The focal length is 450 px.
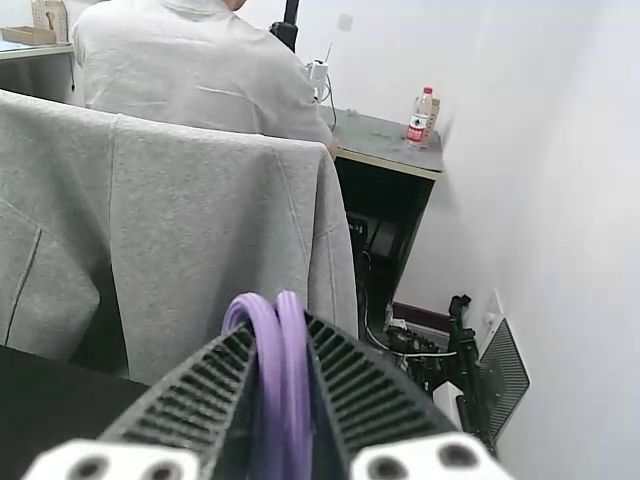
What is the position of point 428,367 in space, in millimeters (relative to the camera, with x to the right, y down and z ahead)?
(337, 426, 1512)

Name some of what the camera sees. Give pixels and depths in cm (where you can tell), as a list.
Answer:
- grey jacket (171, 230): 58.3 cm
- desk (390, 140)

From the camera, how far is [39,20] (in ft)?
6.978

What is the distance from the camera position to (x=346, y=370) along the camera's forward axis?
101 mm

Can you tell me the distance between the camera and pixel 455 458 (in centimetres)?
7.7

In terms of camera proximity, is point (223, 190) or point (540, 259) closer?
point (223, 190)

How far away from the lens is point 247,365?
0.343ft

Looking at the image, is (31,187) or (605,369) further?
(605,369)

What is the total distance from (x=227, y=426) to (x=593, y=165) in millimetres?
1126

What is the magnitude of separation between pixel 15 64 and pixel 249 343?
2.548 meters

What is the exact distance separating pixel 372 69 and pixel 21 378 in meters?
1.685

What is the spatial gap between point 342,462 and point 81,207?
582mm

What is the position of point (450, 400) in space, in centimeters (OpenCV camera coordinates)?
(34.8, 45.5, 128.4)

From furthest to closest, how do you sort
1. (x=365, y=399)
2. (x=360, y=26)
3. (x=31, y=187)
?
(x=360, y=26), (x=31, y=187), (x=365, y=399)

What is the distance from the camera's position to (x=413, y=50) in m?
1.765

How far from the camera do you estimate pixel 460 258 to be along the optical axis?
1.706 meters

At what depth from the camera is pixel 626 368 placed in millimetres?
748

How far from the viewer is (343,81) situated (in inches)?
73.30
